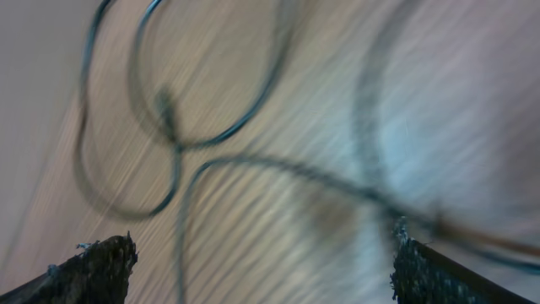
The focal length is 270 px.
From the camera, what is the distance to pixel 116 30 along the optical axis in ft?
0.965

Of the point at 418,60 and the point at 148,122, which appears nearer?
the point at 418,60

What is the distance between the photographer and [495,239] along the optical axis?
118 millimetres

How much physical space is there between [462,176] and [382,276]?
0.064 m

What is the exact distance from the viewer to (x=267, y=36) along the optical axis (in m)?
0.185

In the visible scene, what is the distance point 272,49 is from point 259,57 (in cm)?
1.2

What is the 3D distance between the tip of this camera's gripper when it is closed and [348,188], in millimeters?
75

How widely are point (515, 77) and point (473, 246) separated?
2.98 inches

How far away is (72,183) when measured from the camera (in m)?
0.343

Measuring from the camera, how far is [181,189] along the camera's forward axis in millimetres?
229

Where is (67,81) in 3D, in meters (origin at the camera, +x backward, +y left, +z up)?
(-0.354, 0.261, 0.091)

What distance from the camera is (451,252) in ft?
0.414

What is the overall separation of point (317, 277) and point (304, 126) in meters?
0.091

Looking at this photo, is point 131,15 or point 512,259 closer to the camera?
point 512,259

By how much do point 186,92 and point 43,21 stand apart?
1.171 ft

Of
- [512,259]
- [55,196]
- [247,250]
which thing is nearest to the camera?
[512,259]

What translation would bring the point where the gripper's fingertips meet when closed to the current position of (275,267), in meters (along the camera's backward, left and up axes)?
(-0.083, -0.005, -0.041)

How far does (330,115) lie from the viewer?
16.0 centimetres

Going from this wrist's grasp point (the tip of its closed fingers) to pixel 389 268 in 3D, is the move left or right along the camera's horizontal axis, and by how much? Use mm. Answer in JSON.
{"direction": "right", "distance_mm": 63}

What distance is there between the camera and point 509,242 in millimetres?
115

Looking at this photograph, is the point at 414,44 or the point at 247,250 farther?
the point at 247,250

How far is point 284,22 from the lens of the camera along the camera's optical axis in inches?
7.02

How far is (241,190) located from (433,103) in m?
0.128

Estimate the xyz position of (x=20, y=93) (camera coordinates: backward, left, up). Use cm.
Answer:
(-45.7, 41.7, 9.7)

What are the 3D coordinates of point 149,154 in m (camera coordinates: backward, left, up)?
(-0.255, 0.110, -0.003)

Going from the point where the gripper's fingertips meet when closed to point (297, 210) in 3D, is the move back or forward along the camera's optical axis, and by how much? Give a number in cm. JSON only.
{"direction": "forward", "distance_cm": 7.6}

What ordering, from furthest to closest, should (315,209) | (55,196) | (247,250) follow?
(55,196)
(247,250)
(315,209)
